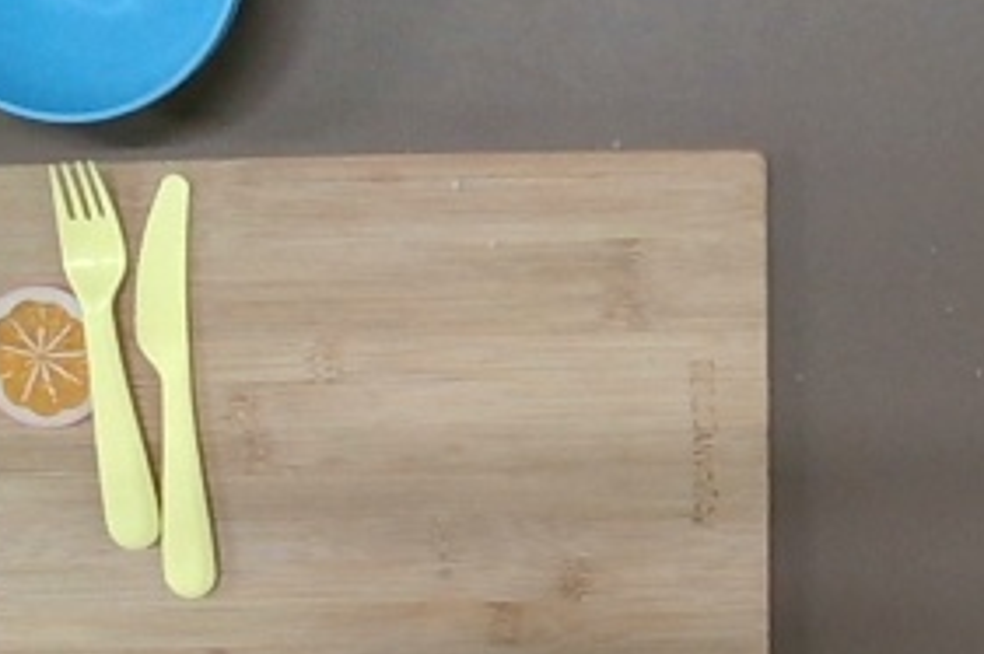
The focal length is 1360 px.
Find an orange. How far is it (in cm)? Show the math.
Location: (29, 358)
Edge pixels: (31, 288), (31, 424)
Span in the image = 424 - 288 = 136 px
Actual span ~ 5.6 cm
Distance from the camera = focal length * actual span / span in the image = 1360 * 5.6 / 136 = 56.0 cm
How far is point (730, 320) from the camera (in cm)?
54.9
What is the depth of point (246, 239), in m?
0.547
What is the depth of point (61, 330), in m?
0.551
